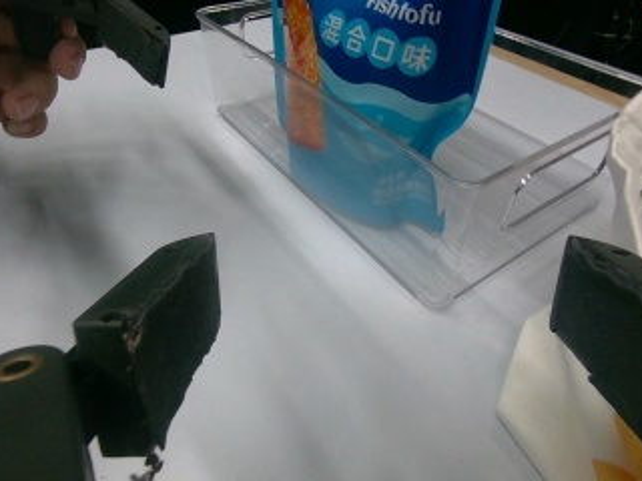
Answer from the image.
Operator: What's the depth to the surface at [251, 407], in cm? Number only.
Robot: 17.9
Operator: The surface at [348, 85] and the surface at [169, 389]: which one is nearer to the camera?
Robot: surface at [169, 389]
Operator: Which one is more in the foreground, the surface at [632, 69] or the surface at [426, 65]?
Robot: surface at [426, 65]
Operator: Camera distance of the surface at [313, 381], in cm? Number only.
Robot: 18.7
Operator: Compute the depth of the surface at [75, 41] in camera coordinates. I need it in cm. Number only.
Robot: 21.3
